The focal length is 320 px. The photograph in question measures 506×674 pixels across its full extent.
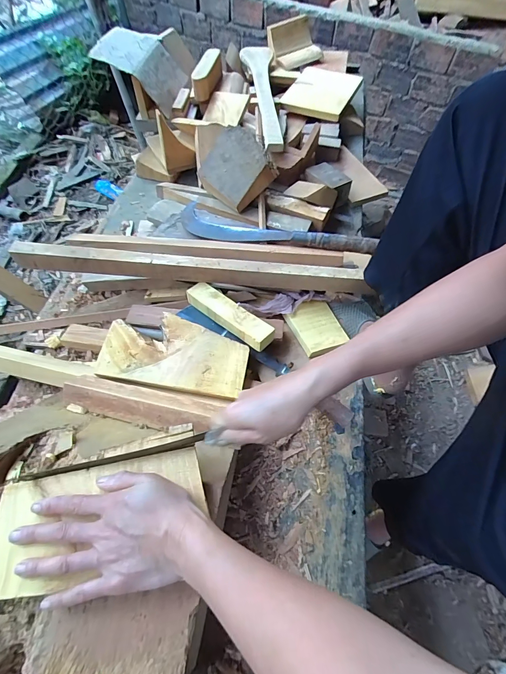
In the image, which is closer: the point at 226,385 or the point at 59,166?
the point at 226,385

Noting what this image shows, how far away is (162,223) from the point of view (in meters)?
0.781

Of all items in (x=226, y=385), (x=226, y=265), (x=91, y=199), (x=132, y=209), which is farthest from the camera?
(x=91, y=199)

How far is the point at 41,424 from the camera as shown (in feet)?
1.471

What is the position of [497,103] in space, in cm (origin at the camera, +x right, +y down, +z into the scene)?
(27.4, -26.2, 36.3)

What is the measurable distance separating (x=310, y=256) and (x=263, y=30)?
1740 millimetres

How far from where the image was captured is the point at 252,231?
0.711 m

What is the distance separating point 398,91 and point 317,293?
1.632 m

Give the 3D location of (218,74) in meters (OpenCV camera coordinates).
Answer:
(-0.102, -0.789, 0.971)

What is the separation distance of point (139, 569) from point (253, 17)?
7.374ft

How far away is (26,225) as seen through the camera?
1556mm

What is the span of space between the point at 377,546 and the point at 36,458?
1000 mm

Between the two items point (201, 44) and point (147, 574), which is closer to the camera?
point (147, 574)

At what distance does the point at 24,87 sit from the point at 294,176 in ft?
5.164

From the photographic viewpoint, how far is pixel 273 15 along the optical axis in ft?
5.269

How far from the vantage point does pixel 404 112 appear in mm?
1700

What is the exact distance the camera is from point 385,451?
115.1 centimetres

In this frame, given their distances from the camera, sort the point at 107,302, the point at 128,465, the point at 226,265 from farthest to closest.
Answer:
the point at 107,302 > the point at 226,265 > the point at 128,465

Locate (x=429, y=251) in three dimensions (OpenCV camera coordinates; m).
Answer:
(0.241, -0.117, 0.443)

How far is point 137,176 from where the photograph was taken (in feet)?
3.024

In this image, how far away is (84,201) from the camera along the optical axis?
165.0cm

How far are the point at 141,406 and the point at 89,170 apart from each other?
1.750 meters

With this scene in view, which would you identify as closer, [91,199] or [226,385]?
[226,385]
